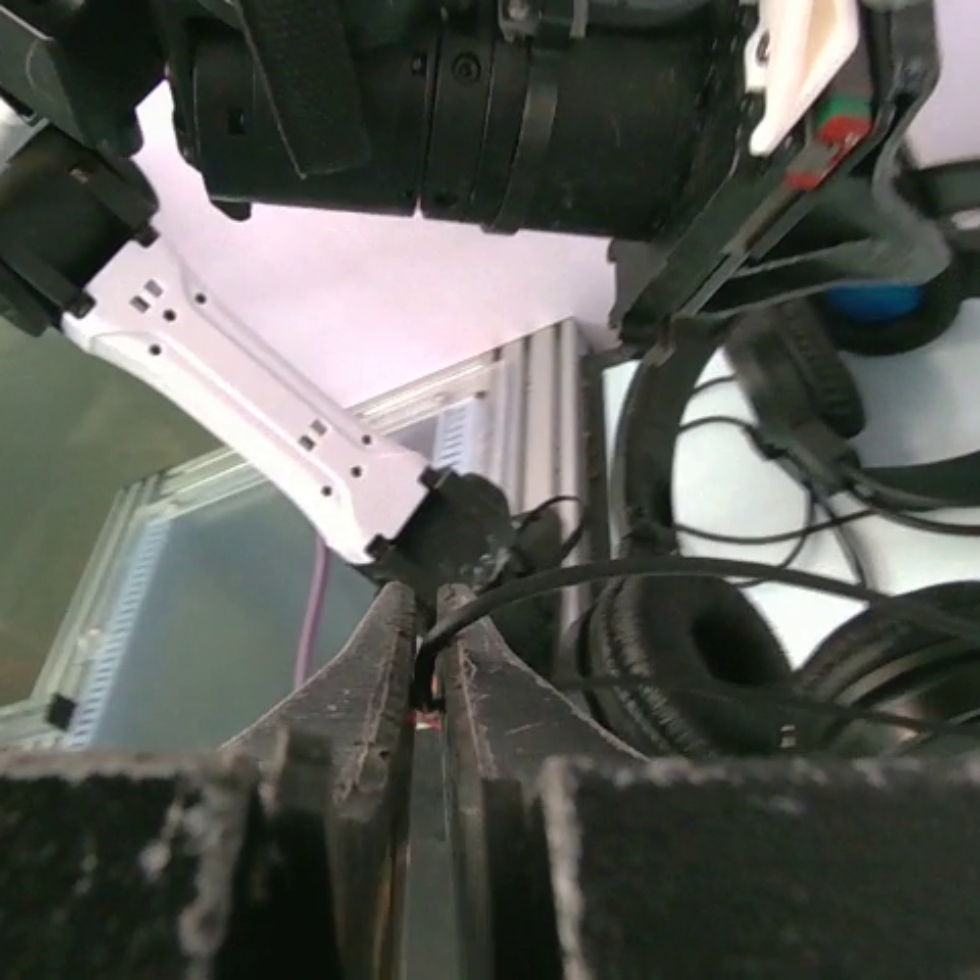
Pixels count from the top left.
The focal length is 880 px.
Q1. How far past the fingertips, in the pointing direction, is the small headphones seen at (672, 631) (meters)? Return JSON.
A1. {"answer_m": 0.044}

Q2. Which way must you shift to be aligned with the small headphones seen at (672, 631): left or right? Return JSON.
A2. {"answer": "right"}

